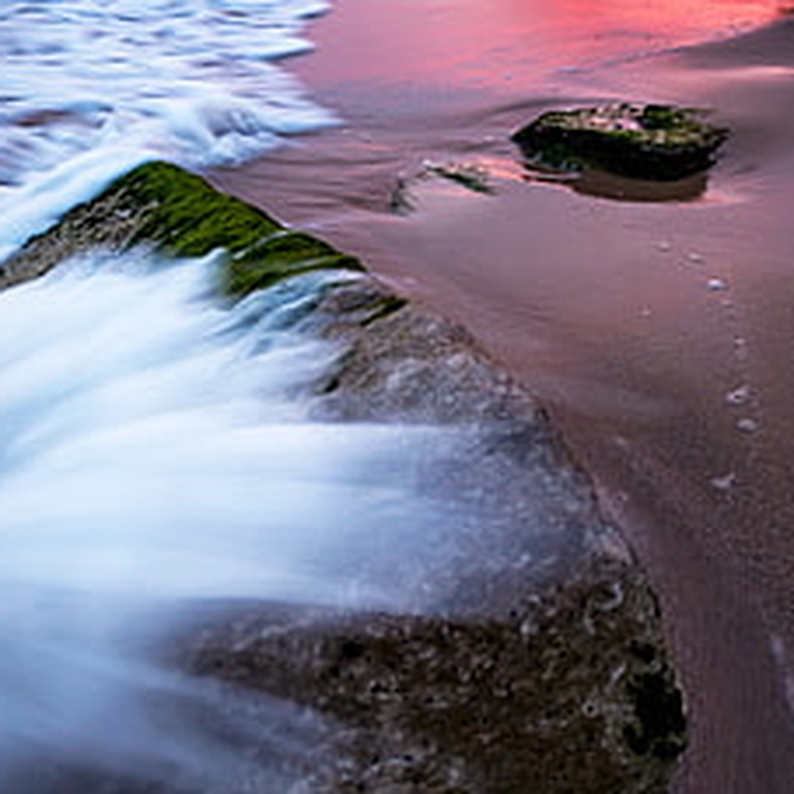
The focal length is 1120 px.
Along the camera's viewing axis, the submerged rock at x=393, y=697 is 3.3 ft out.
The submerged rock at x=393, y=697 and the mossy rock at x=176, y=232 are 4.0 ft apart.
